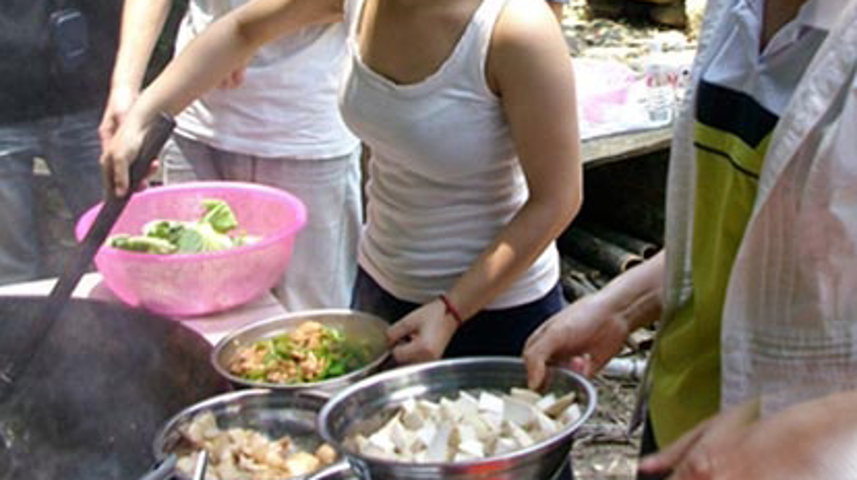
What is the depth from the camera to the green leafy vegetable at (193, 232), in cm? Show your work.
Edges: (107, 243), (238, 224)
True size across the line of sight ≈ 23.9 cm
Size in pixels = √((238 − 107)² + (243 − 224)²) = 132 px
Focal length ≈ 1100 px
Distance = focal length × true size ÷ size in pixels = 1100 × 23.9 ÷ 132 = 199.2 cm
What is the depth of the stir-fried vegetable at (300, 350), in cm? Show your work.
Edges: (231, 374), (369, 343)
True size across the line of sight ≈ 21.7 cm
Size in pixels = √((369 − 231)² + (374 − 343)²) = 141 px
Distance = focal length × true size ÷ size in pixels = 1100 × 21.7 ÷ 141 = 169.3 cm
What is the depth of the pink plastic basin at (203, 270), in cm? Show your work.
Edges: (99, 249), (294, 249)
True size across the line of sight ≈ 34.0 cm
Size in pixels = 294 − 99 = 195 px
Distance = focal length × true size ÷ size in pixels = 1100 × 34.0 ÷ 195 = 191.8 cm
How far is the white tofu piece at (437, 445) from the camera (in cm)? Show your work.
Edges: (443, 423), (437, 463)
True size across the line of sight ≈ 4.7 cm
Size in pixels = √((443 − 437)² + (463 − 423)²) = 40 px
Distance = focal length × true size ÷ size in pixels = 1100 × 4.7 ÷ 40 = 129.2 cm
